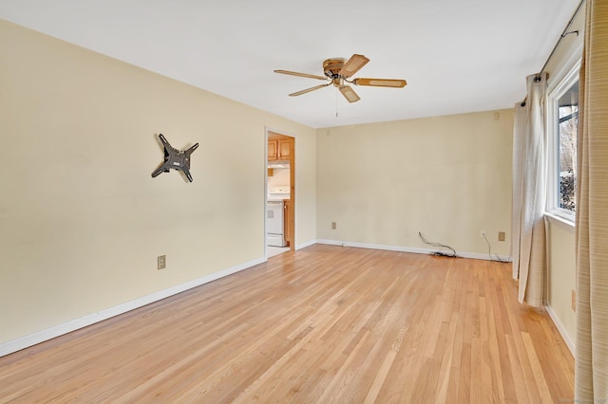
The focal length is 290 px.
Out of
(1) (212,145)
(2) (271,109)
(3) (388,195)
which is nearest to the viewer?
(1) (212,145)

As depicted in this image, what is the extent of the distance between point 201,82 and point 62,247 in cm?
203

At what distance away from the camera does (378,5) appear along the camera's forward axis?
1854 millimetres

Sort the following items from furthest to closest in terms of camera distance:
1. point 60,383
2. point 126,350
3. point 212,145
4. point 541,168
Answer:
point 212,145 > point 541,168 > point 126,350 > point 60,383

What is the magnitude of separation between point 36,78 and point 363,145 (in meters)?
4.41

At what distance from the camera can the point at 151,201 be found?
113 inches

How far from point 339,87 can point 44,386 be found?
2.98 metres

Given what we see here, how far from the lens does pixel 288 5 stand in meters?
1.86

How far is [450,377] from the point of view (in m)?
1.73

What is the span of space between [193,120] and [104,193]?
1.23 m

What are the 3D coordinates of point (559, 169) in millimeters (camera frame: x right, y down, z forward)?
(2374, -305, 2734)

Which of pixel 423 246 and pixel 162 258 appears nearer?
pixel 162 258

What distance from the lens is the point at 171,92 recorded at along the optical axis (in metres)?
3.05

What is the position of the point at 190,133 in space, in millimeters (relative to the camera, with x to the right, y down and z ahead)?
(-1257, -762, 3252)

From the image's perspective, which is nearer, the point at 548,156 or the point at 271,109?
the point at 548,156

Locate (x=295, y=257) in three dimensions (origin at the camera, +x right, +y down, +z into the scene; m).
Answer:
(-0.13, 0.89, 4.71)

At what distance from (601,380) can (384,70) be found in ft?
8.74

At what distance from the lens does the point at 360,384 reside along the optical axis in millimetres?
1679

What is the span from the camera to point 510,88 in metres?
3.42

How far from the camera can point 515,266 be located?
319cm

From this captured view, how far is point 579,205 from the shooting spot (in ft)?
4.00

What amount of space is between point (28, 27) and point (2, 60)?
307 mm

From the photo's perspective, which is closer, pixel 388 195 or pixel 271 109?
pixel 271 109
